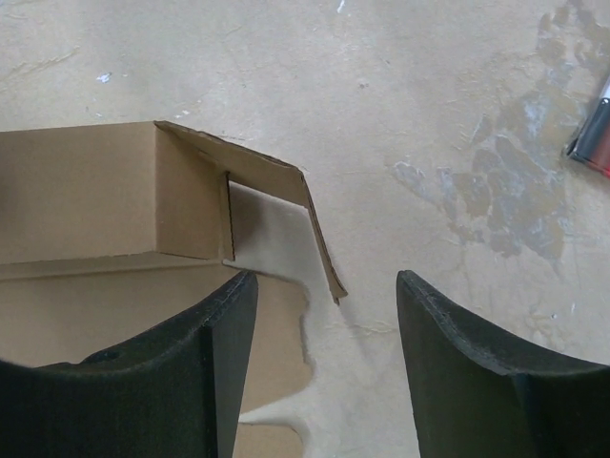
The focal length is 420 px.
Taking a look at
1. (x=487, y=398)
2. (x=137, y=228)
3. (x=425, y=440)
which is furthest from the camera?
(x=137, y=228)

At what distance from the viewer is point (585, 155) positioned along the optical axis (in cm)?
23.3

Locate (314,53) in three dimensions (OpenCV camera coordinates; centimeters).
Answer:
(0.6, -10.7, 25.5)

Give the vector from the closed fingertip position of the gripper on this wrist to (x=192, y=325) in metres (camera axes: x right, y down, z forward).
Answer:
(-0.033, 0.004, -0.055)

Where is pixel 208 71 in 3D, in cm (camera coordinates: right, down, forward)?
(-5.8, -9.5, 25.5)

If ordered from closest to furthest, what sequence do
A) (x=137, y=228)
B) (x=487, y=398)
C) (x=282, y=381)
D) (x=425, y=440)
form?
(x=487, y=398)
(x=425, y=440)
(x=137, y=228)
(x=282, y=381)

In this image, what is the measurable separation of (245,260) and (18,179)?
11.9cm

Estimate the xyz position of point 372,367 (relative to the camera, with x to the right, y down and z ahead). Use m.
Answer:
(0.039, 0.081, 0.238)

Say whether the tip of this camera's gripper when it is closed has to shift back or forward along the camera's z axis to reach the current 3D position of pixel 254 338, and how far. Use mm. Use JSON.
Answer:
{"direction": "forward", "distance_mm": 91}

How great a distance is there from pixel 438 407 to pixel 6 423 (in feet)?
0.26

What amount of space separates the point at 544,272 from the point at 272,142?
7.18 inches

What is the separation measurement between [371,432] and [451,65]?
0.23m

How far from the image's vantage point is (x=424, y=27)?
255mm

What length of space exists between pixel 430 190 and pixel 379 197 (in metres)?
0.03

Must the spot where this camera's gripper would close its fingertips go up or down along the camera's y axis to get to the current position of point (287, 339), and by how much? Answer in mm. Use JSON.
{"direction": "down", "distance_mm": 46}

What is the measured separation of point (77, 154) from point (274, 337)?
0.14m

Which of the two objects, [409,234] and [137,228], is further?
[409,234]

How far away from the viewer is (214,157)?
0.19m

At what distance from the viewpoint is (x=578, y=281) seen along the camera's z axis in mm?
240

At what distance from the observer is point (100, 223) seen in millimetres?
149

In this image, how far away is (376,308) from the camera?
0.24 metres

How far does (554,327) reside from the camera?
0.781 ft

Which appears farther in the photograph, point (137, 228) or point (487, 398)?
point (137, 228)

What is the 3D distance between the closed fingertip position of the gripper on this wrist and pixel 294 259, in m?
0.10

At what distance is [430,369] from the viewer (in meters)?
0.10

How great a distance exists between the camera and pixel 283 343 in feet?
0.79
